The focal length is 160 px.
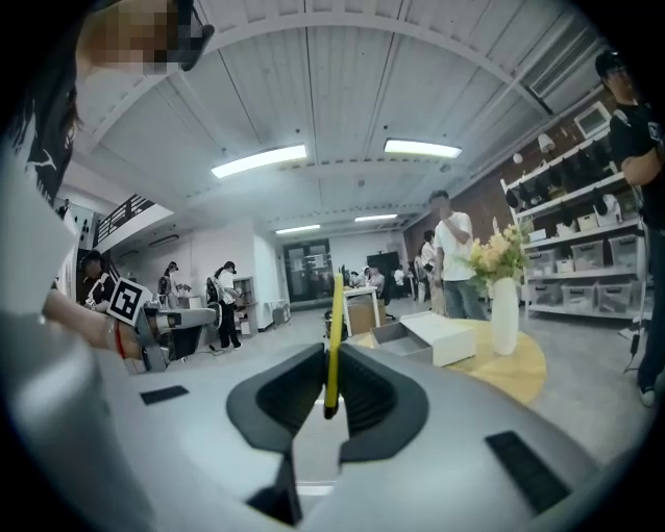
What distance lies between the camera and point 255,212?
3.686 meters

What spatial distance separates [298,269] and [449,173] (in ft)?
15.643

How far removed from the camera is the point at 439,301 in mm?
2278

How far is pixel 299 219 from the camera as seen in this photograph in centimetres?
449.5

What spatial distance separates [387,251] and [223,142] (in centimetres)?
508.2

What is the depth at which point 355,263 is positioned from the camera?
5.070 m

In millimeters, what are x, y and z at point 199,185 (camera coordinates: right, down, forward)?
(-2404, -1451, 2164)

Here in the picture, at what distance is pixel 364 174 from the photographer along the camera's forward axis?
9.322 ft

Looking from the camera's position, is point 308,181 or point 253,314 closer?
point 308,181

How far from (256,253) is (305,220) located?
1.714 metres

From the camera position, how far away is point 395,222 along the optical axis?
496.8 cm

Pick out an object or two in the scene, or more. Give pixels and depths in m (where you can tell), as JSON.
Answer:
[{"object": "utility knife", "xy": [334, 322]}, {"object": "round table", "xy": [540, 373]}, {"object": "box", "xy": [442, 339], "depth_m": 0.336}]

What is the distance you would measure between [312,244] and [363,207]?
6.530ft

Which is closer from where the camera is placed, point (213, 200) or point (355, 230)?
point (213, 200)

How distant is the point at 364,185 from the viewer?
3.272m

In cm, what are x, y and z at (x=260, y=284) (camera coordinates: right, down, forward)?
(-179.3, 46.3, 367.1)

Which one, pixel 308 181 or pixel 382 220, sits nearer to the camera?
pixel 308 181

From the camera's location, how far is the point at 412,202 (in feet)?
14.167
